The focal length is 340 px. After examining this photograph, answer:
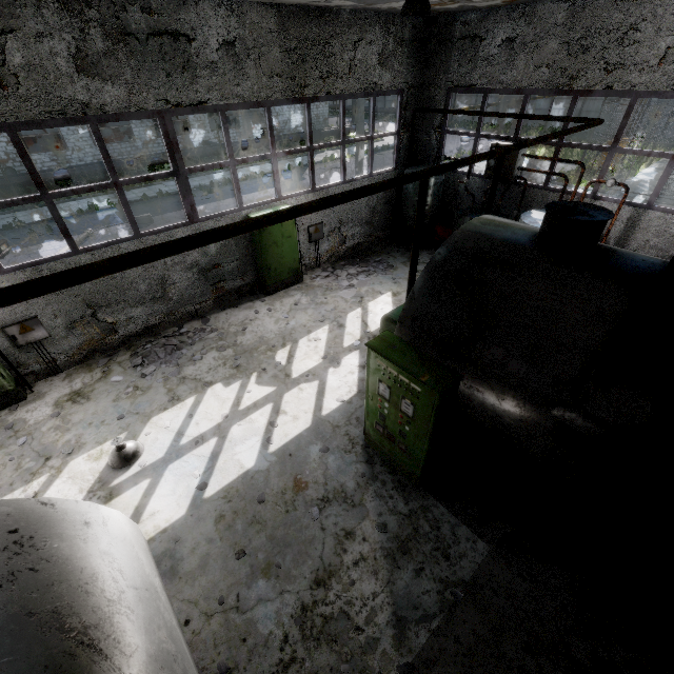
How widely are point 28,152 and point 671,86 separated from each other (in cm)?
3588

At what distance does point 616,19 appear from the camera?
781 cm

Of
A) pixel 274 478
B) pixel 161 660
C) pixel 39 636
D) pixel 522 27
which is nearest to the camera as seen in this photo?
pixel 39 636

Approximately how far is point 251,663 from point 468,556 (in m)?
3.20

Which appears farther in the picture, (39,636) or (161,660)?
(161,660)

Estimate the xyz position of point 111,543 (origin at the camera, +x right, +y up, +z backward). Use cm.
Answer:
(-195, -179, -292)

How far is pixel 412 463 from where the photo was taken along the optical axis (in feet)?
18.1

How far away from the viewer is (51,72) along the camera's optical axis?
5.98 metres

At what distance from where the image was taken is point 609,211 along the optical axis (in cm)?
429

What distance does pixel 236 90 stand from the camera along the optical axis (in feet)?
26.3

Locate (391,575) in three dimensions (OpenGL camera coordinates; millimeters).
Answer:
(776, -3415, -4824)

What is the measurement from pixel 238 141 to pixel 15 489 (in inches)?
1141

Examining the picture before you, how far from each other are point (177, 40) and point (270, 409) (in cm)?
786

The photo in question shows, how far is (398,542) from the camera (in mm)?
5152

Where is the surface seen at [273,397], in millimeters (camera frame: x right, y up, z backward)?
(-1419, -1348, -7504)

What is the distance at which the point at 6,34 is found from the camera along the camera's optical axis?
549cm

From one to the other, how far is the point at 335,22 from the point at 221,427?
10.5 m

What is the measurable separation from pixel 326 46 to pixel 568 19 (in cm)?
606

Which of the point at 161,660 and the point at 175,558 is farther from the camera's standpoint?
the point at 175,558

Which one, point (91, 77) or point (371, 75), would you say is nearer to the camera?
point (91, 77)

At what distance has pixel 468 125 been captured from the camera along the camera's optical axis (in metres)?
39.2

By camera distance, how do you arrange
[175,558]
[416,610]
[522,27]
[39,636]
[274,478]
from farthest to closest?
[522,27], [274,478], [175,558], [416,610], [39,636]

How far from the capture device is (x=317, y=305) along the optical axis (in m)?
10.4
